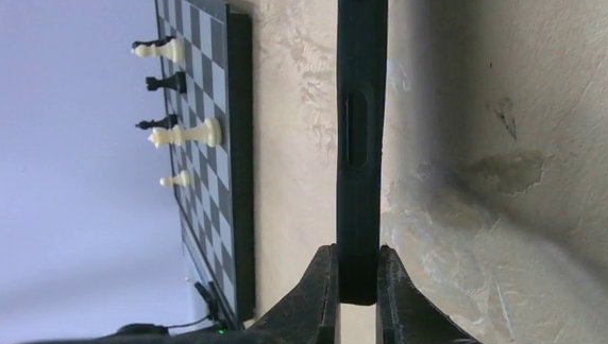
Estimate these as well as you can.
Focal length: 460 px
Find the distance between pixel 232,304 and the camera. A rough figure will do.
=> 48cm
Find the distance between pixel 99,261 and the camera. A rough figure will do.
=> 78cm
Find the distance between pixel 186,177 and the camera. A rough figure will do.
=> 59cm
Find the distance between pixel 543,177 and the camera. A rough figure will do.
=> 14cm
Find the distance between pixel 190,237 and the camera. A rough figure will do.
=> 73cm
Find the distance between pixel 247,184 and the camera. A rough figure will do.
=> 42cm
